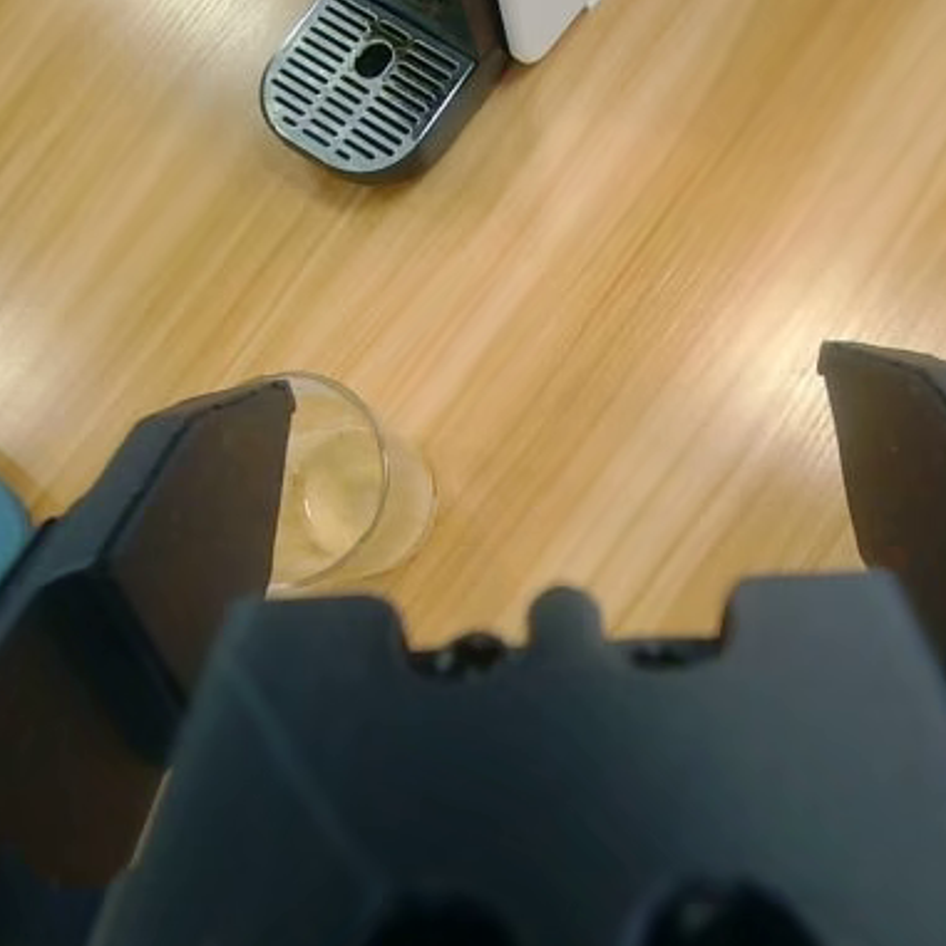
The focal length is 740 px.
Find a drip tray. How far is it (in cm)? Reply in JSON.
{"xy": [356, 90], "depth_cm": 32.7}
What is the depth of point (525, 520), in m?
0.32
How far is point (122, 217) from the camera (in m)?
0.35
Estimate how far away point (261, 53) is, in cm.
36.4
